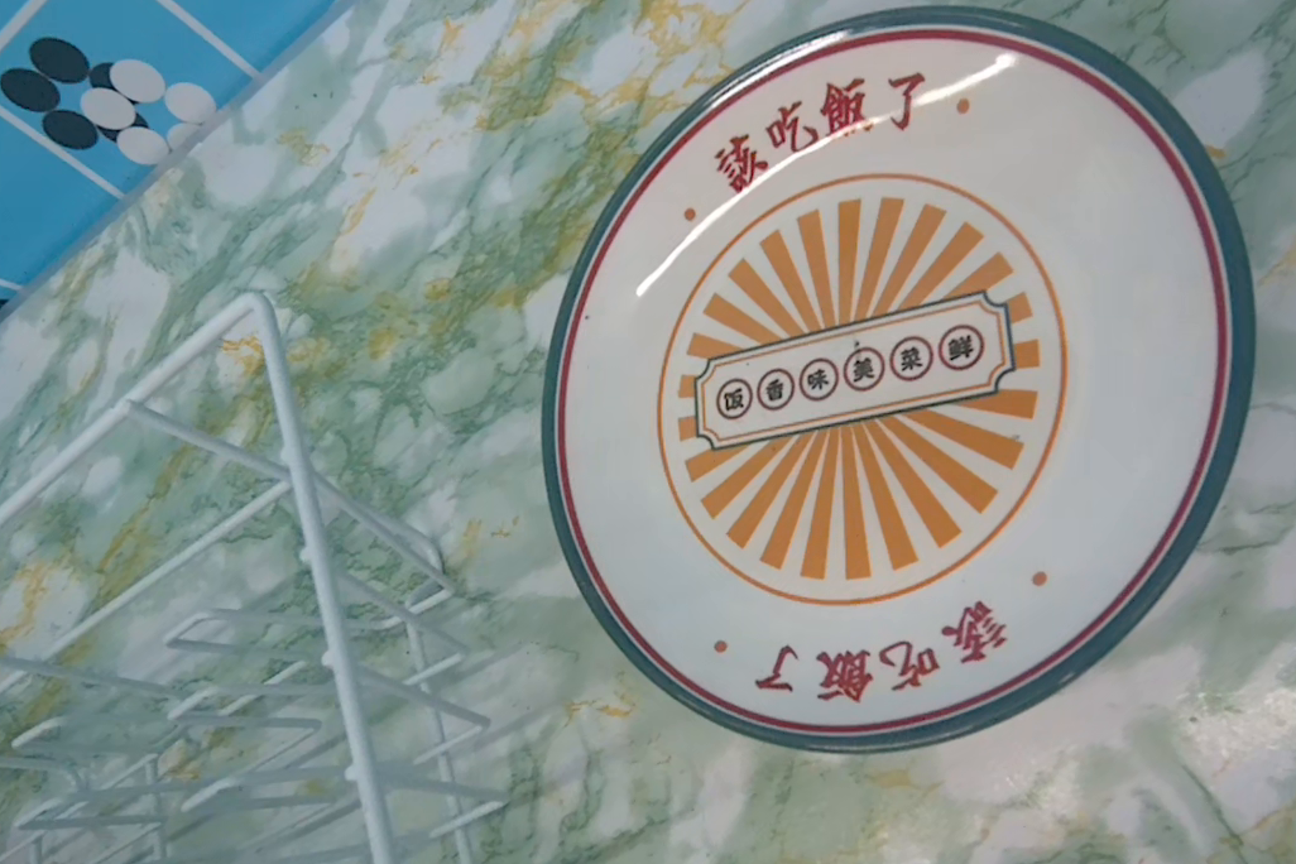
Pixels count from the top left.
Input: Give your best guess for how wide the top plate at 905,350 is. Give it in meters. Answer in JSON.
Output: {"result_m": 0.196}
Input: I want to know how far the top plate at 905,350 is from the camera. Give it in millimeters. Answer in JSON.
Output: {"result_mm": 247}
